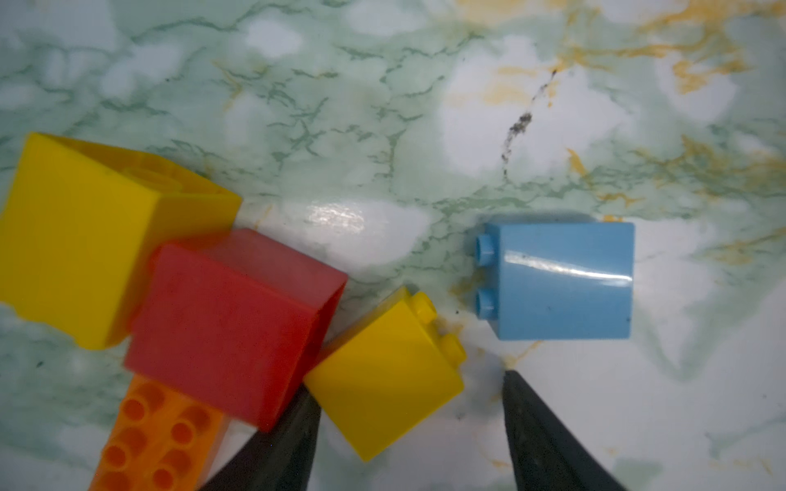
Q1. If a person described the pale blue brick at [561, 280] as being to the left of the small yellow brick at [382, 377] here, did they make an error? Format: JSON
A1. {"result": "yes"}

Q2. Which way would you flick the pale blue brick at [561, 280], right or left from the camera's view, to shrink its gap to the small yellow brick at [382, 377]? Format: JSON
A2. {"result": "left"}

